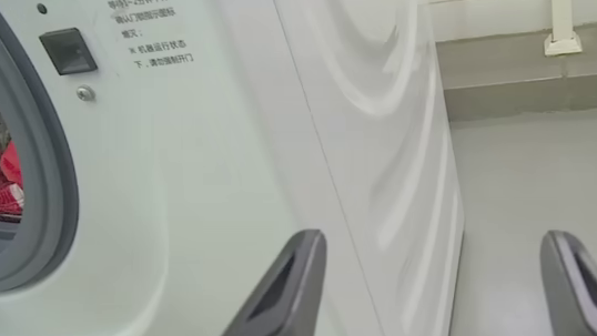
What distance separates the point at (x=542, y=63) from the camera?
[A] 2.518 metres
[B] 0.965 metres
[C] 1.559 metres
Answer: B
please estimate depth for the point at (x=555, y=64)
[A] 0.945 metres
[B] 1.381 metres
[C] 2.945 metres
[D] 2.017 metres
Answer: A
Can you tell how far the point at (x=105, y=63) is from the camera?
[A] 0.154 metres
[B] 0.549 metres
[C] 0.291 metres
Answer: C
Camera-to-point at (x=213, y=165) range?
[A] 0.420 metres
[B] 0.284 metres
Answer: B
